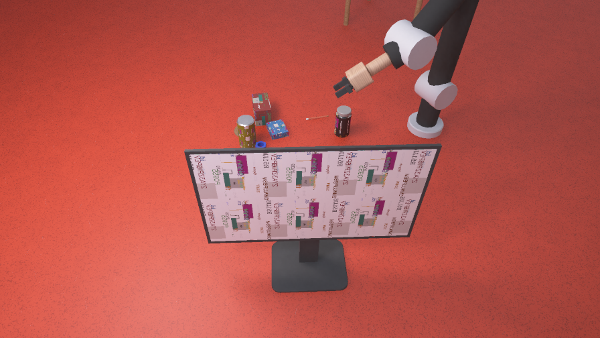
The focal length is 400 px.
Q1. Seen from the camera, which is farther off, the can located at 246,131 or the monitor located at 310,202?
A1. can

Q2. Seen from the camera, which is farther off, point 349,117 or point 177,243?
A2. point 349,117

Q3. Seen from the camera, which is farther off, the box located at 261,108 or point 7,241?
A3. box located at 261,108

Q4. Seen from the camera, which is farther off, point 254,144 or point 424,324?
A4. point 254,144

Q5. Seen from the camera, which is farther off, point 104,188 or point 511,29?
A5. point 511,29

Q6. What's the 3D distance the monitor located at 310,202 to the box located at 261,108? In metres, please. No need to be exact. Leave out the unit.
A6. 0.7

